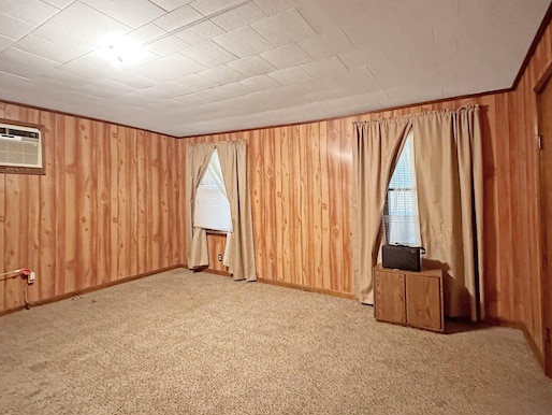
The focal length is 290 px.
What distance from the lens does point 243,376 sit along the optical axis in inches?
79.9

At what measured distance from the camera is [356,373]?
2.04 m

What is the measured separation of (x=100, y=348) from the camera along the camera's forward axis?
2464 millimetres

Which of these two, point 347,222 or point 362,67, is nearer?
point 362,67

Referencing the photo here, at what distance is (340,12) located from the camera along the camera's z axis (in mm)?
1580

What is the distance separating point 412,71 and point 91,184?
406cm

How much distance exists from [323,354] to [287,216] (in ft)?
6.89

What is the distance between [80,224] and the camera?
3851 millimetres

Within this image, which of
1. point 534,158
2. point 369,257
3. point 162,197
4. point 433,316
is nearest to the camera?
point 534,158

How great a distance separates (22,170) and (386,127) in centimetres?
418

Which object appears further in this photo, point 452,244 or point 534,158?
point 452,244

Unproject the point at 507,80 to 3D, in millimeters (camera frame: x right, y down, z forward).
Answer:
(2077, -1140, 2480)

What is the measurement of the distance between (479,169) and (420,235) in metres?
0.87

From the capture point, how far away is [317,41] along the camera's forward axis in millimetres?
1889

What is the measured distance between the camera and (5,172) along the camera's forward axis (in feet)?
10.6

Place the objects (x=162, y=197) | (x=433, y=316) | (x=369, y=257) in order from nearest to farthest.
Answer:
1. (x=433, y=316)
2. (x=369, y=257)
3. (x=162, y=197)

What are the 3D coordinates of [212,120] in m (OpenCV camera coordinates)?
(-0.87, -1.19, 3.95)

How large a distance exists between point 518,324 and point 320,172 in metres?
2.60

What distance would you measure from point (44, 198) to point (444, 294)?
4635mm

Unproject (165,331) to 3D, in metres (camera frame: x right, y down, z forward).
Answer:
(-1.04, 1.18, 2.76)

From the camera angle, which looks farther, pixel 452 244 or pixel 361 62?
pixel 452 244

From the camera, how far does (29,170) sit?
11.2 feet

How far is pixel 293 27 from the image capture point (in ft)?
5.69
